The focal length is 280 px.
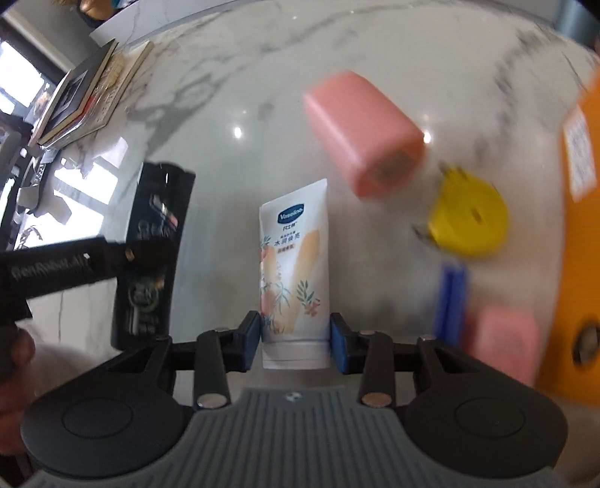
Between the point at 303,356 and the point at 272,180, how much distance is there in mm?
134

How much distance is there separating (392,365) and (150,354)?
7.3 cm

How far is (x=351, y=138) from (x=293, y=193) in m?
0.04

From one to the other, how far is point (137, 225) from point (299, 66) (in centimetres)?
21.4

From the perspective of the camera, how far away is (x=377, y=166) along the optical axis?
0.457 feet

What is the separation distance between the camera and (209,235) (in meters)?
0.21

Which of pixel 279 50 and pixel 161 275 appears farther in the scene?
pixel 279 50

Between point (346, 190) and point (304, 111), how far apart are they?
0.285 ft

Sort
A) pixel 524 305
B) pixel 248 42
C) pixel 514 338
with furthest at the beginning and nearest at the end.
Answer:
pixel 248 42, pixel 524 305, pixel 514 338

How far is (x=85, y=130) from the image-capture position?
0.32 metres

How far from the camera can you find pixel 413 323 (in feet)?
0.51

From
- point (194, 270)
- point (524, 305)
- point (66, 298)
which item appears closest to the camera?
point (524, 305)

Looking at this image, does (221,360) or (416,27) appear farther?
(416,27)

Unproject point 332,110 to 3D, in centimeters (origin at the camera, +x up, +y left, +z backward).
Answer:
(8.4, -2.2, -15.2)

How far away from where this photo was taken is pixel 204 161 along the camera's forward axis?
0.23 meters

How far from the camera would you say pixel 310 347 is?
123 mm

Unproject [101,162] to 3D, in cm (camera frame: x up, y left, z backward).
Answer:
(11.9, 25.8, -29.4)

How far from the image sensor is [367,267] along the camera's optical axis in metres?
0.17

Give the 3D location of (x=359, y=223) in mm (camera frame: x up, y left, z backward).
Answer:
(19, -42, -181)

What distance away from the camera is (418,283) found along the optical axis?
16.1 cm

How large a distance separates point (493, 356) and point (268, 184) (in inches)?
7.30

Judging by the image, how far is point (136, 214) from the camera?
0.521 feet

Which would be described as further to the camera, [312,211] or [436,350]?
[312,211]
